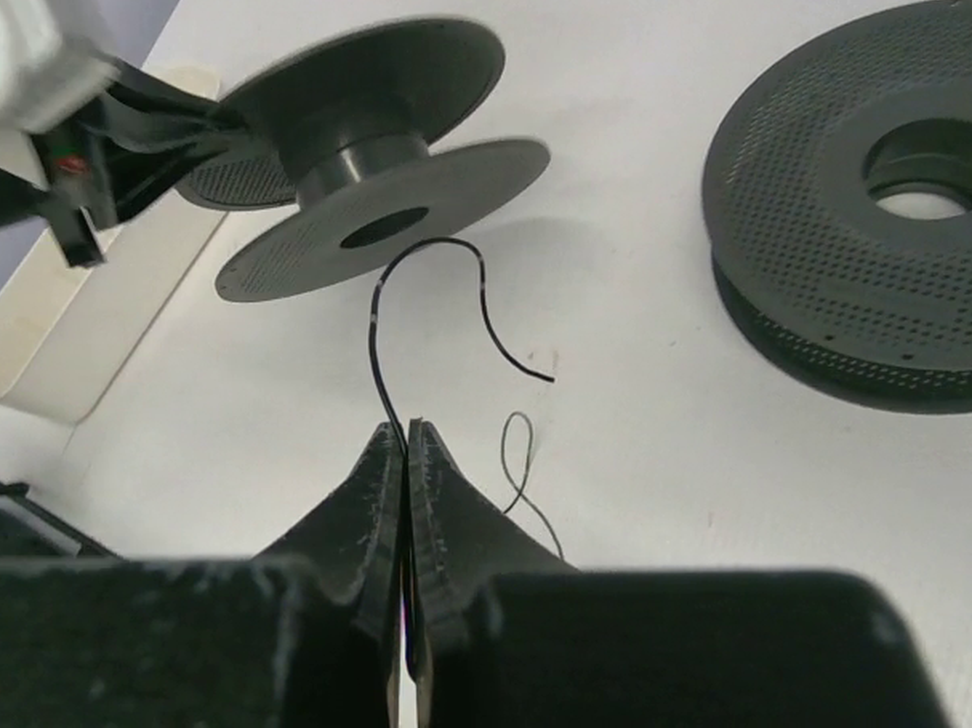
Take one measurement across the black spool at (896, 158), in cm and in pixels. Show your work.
Physical size: about 20.3 cm
Edge pixels: (896, 8), (896, 408)
Size in pixels = 408 - 8 = 400 px
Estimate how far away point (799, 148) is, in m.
0.34
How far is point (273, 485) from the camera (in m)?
0.50
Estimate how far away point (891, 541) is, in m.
0.32
